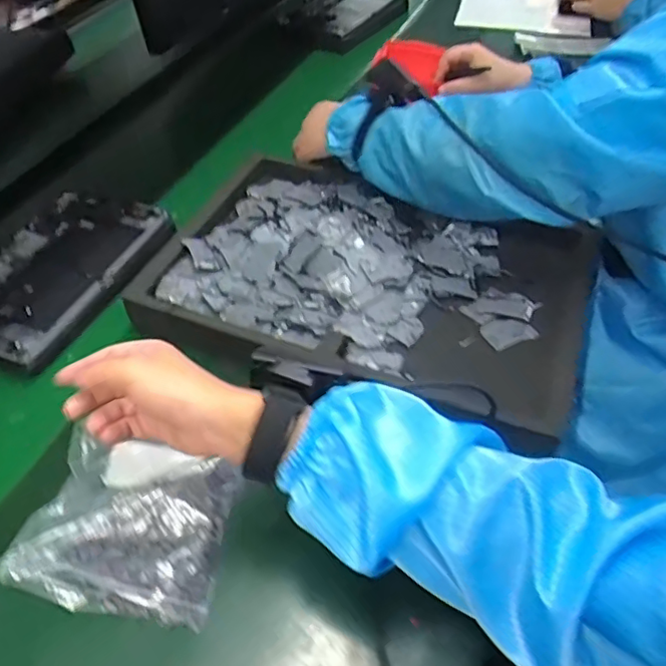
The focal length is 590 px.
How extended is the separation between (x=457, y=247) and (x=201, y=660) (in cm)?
47.3

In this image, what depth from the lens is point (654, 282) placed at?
0.61 meters

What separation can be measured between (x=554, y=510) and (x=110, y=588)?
1.033 feet

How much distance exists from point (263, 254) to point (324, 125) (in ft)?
0.63

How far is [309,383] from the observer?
1.304 feet

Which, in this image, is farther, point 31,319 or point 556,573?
point 31,319

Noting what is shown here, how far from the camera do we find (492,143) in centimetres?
53.2

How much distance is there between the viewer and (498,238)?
2.219 feet

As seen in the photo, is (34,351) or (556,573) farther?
(34,351)

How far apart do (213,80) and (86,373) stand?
86.5 cm

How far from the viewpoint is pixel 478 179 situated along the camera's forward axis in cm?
55.7

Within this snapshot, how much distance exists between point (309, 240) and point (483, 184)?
0.19 metres

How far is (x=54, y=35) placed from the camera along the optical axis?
111.9 cm

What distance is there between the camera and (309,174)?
29.18 inches

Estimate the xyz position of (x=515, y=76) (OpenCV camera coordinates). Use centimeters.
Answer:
(23.3, -32.9, 76.8)

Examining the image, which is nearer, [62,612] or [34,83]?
[62,612]

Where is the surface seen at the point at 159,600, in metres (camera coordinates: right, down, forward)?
(-0.125, 0.193, 0.423)

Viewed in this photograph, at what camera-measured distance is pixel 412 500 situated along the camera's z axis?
0.34 m

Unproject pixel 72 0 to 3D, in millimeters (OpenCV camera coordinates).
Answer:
(-534, -681, 1211)

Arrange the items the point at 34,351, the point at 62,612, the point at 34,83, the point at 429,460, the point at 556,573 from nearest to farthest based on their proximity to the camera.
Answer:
the point at 556,573
the point at 429,460
the point at 62,612
the point at 34,351
the point at 34,83

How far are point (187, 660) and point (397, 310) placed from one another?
35.5 cm

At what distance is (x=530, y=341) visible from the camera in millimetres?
568

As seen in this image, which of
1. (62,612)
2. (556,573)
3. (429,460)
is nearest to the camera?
(556,573)
